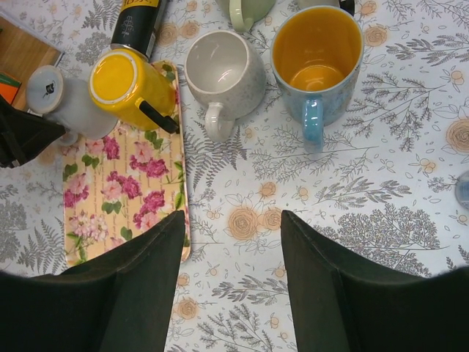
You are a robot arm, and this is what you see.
(1) Suppose the left side of the image were blacked out. Would the yellow mug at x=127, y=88 be hidden?
Solution: yes
(2) With pixel columns counted from the left edge, is the yellow mug's column minus the centre column negative or positive?
Solution: negative
